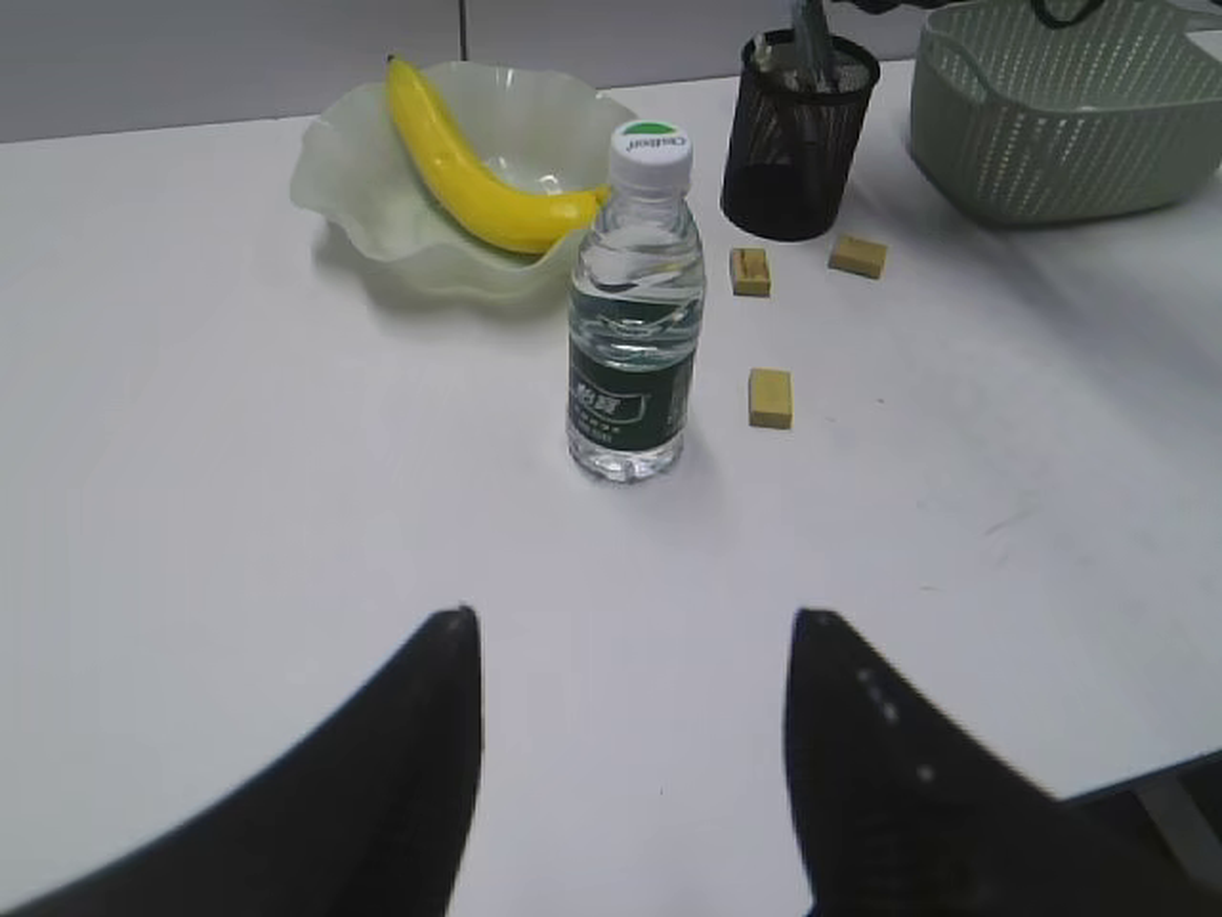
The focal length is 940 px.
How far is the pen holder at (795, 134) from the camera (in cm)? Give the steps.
Actual size ≈ 7.4 cm
Edge pixels: (733, 127), (856, 146)
Size in pixels = √((856 − 733)² + (146 − 127)²) = 124 px
Distance = focal length × actual size / size in pixels = 940 × 7.4 / 124 = 56.1 cm
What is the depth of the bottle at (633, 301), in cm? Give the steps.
Actual size ≈ 5.4 cm
Edge pixels: (572, 297), (701, 307)
Size in pixels = √((701 − 572)² + (307 − 297)²) = 129 px
Distance = focal length × actual size / size in pixels = 940 × 5.4 / 129 = 39.3 cm
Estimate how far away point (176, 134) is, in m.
0.642
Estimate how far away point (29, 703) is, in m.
0.363
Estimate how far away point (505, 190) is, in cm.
55.7
